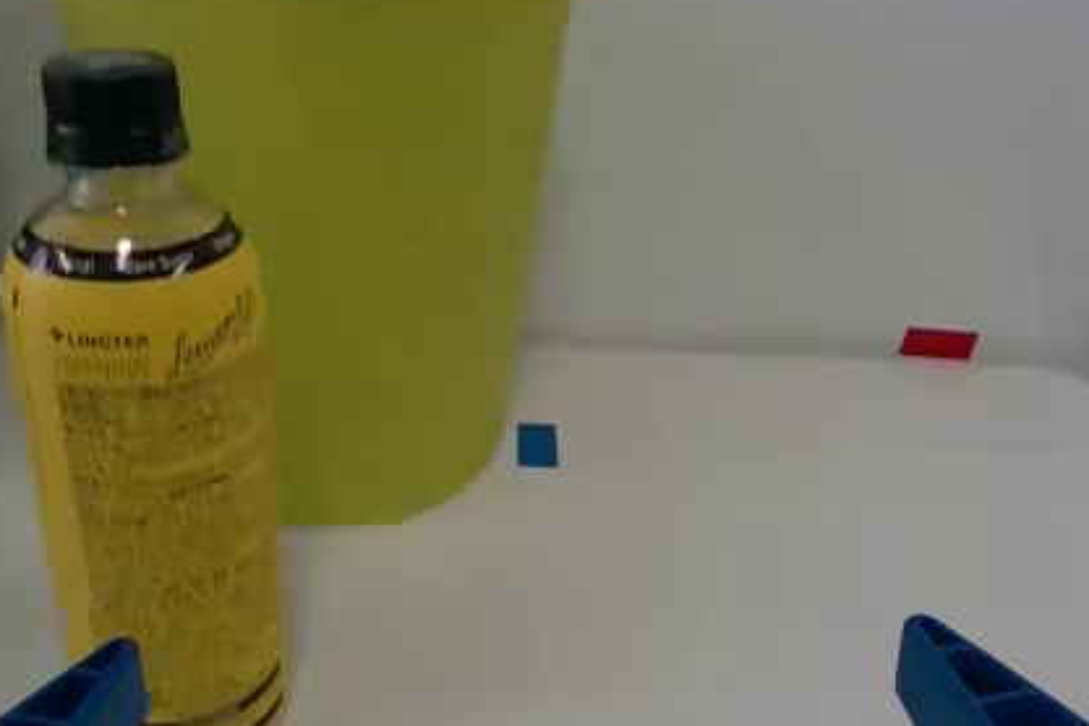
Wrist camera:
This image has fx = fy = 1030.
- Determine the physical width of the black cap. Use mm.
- ~29mm
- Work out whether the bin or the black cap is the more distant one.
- the bin
